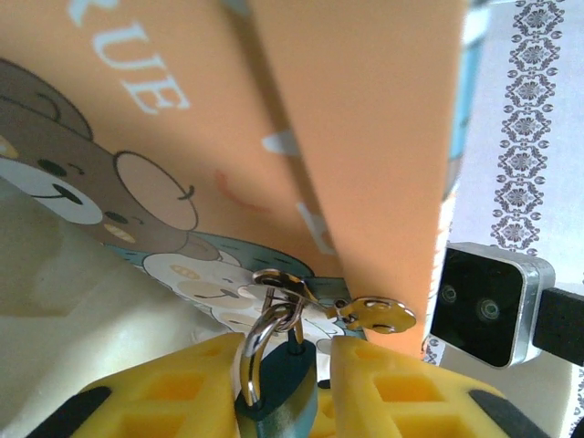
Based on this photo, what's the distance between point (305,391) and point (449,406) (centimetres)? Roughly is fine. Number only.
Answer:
3
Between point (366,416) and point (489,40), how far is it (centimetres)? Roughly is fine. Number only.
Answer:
75
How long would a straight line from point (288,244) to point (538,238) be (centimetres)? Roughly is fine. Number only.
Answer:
66
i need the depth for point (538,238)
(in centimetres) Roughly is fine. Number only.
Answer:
58
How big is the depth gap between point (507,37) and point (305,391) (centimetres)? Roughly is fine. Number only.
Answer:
53
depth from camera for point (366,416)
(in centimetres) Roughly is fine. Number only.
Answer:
6
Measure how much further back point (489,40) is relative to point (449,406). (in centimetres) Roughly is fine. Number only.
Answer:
56
